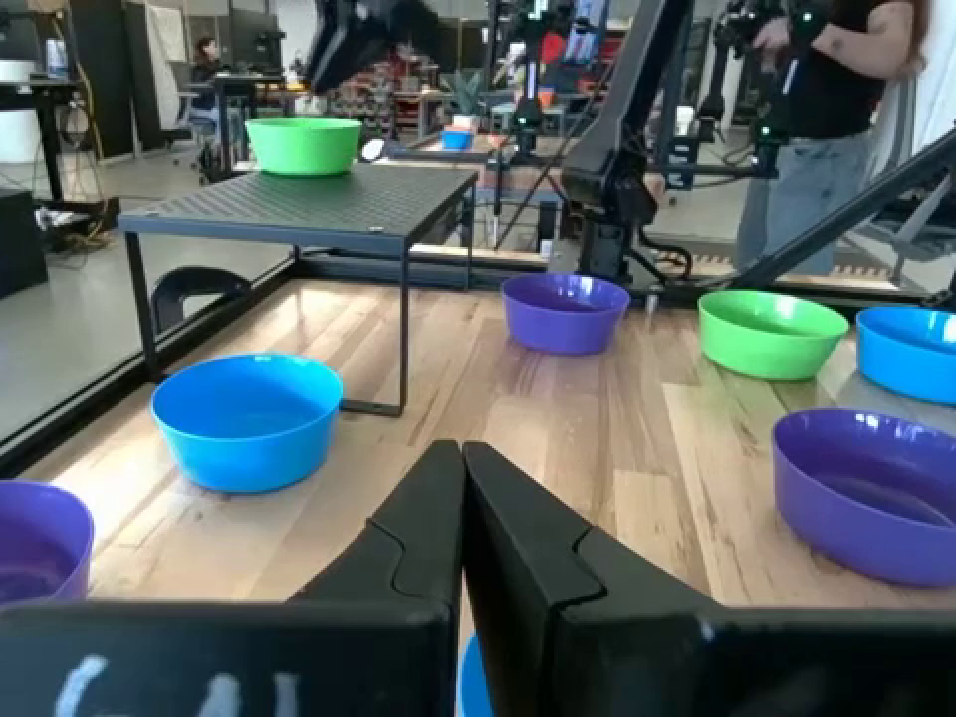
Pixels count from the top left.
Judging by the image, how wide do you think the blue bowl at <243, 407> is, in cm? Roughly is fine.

Approximately 11 centimetres

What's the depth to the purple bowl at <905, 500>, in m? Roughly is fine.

Approximately 0.38 metres

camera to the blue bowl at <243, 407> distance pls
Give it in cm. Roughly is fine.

Approximately 46 centimetres

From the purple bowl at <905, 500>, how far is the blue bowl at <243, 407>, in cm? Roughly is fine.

Approximately 43 centimetres

